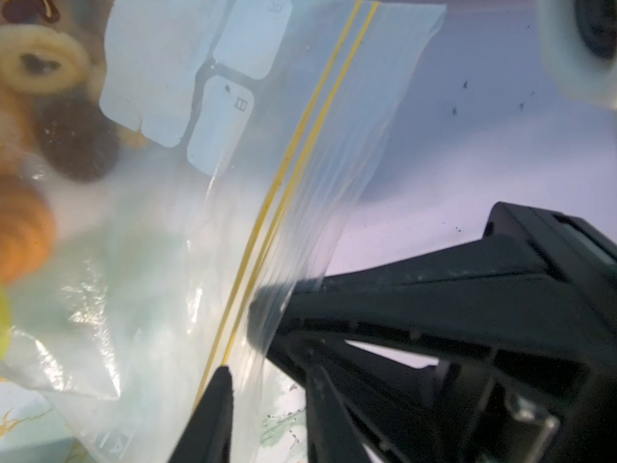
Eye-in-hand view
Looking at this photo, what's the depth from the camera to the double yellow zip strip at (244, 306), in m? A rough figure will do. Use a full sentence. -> The camera is separated from the double yellow zip strip at (244, 306) by 0.11 m.
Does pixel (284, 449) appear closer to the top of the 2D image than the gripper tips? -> No.
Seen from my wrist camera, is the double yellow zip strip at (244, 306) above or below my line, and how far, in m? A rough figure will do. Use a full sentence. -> In the end effector frame, the vertical misalignment between the approach axis and the double yellow zip strip at (244, 306) is 0.01 m up.
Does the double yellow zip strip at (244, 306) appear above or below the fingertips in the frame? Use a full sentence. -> In the frame, the double yellow zip strip at (244, 306) is above the fingertips.
